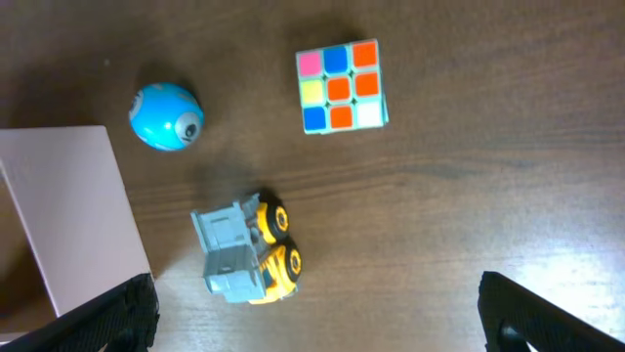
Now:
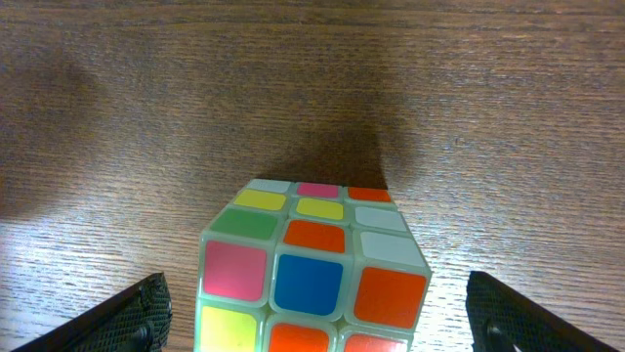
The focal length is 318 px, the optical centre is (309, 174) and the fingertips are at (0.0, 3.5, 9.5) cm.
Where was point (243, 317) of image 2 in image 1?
[316, 82]
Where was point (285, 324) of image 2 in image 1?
[332, 80]
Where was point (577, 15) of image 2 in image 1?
out of view
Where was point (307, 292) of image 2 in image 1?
[336, 63]
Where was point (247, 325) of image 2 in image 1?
[318, 85]
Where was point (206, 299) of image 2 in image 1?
[302, 80]
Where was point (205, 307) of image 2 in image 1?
[302, 84]
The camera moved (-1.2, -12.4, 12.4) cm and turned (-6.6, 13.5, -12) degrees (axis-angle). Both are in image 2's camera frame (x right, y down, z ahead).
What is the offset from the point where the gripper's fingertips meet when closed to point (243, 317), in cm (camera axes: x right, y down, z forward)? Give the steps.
In image 1: (316, 82)
Lens distortion: small
With the camera's turn undone = (316, 82) rotated by (6.6, -13.5, 12) degrees = (264, 35)
Shift in y = 35 - 317 = -282 px
Pixels from centre = 35 - 174 = -139 px
Depth = (focal length * move down - pixels from centre * move ahead) / shift = (318 * (-12.4) - (-139) * 12.4) / (-282) = (-3943.2 - (-1723.6)) / (-282) = -2219.6 / (-282) = 7.9 cm
Right of the camera = (x - centre x) * depth / focal length = (243 - 309) * 7.9 / 318 = -1.6 cm
Down from the camera = (y - centre y) * depth / focal length = (317 - 174) * 7.9 / 318 = 3.6 cm
Offset = (right, down, depth) - fingertips = (-1.6, 3.6, 7.9) - (0.0, 3.5, 9.5) = (-1.6, 0.1, -1.6) cm
Would closing now pinch that exact spot? yes
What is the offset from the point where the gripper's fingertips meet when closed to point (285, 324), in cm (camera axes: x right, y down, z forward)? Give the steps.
In image 1: (332, 80)
Lens distortion: small
With the camera's turn undone = (332, 80) rotated by (6.6, -13.5, 12) degrees = (281, 38)
Shift in y = 38 - 324 = -286 px
Pixels from centre = 38 - 174 = -136 px
Depth = (focal length * move down - pixels from centre * move ahead) / shift = (318 * (-12.4) - (-136) * 12.4) / (-286) = (-3943.2 - (-1686.4)) / (-286) = -2256.8 / (-286) = 7.9 cm
Right of the camera = (x - centre x) * depth / focal length = (285 - 309) * 7.9 / 318 = -0.6 cm
Down from the camera = (y - centre y) * depth / focal length = (324 - 174) * 7.9 / 318 = 3.7 cm
Offset = (right, down, depth) - fingertips = (-0.6, 3.7, 7.9) - (0.0, 3.5, 9.5) = (-0.6, 0.2, -1.6) cm
Would closing now pinch that exact spot? yes
